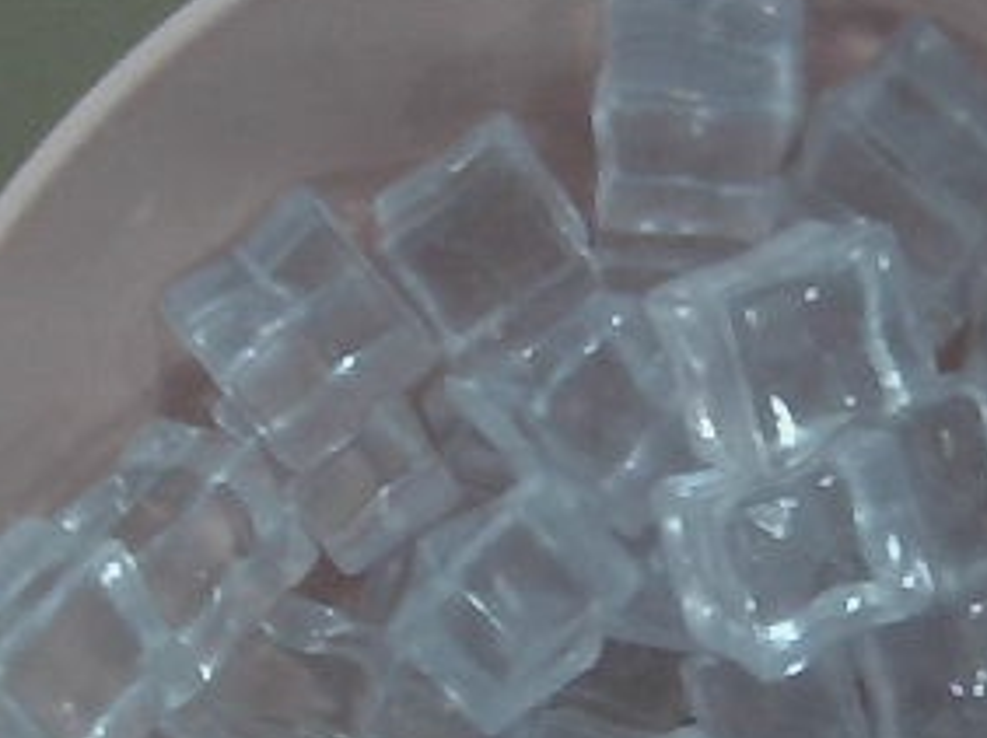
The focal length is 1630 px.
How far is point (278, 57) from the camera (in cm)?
17.5
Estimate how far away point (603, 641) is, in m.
0.204
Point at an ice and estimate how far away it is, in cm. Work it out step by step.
Pixel: (698, 85)
Opposite edges: (596, 101), (799, 112)
Size in pixels = sqrt((799 - 596)^2 + (112 - 101)^2) = 203 px
Actual size ≈ 2.3 cm
Depth = focal length * actual size / size in pixels = 1630 * 2.3 / 203 = 18.5 cm
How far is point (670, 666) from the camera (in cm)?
20.2
